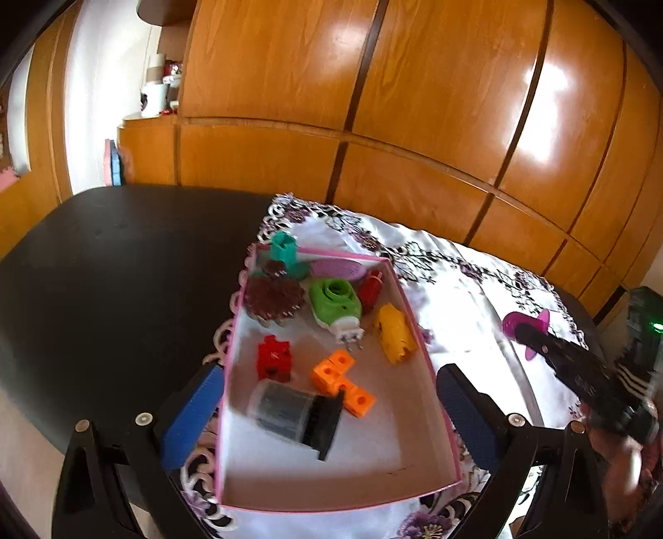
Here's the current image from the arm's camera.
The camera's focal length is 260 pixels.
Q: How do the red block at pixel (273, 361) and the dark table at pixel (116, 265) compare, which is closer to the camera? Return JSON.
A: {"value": "red block"}
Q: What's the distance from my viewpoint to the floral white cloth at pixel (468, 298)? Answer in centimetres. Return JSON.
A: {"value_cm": 39.4}
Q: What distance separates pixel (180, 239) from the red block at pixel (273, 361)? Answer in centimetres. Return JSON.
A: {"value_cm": 27.3}
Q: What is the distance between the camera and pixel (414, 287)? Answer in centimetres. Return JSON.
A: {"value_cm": 37.3}
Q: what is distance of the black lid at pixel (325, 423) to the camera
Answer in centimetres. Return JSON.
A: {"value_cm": 15.8}
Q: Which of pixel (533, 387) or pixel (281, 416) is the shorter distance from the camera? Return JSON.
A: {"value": "pixel (281, 416)"}
